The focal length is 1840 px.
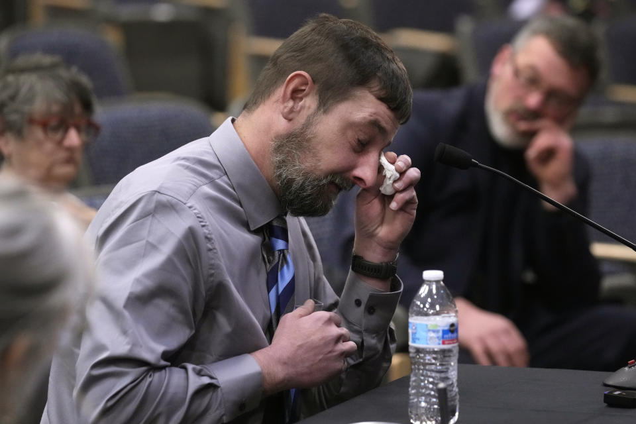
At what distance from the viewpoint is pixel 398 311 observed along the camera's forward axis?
4.62 metres

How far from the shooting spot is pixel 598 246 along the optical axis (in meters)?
6.02

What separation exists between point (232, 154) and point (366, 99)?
10.5 inches

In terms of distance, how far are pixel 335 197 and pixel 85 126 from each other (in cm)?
155

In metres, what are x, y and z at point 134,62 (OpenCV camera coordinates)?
(-1.01, -0.82, 10.14)

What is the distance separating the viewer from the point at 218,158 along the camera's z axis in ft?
10.9

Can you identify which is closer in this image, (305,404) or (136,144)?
(305,404)

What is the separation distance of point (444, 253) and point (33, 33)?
2.15 m

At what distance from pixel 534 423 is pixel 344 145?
84cm

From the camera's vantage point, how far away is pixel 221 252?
3.07 meters

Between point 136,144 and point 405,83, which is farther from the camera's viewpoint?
point 136,144

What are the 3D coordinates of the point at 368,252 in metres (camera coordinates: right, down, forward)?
(0.10, 0.08, 3.59)

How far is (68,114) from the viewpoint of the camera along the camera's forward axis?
15.5 feet

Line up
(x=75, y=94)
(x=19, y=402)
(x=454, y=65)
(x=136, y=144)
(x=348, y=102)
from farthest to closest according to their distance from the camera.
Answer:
(x=454, y=65) > (x=136, y=144) > (x=75, y=94) > (x=348, y=102) > (x=19, y=402)

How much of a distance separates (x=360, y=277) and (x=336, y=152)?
0.33m

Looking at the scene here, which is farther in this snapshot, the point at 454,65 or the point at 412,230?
the point at 454,65

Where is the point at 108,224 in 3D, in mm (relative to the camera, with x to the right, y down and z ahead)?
(-339, 20, 2975)

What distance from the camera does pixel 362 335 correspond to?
3518mm

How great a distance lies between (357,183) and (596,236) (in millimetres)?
3404

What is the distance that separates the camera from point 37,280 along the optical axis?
4.41 feet

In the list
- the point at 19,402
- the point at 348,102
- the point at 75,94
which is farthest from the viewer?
the point at 75,94

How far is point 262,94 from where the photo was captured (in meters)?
3.42

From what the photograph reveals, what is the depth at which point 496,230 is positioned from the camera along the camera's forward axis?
5293 millimetres
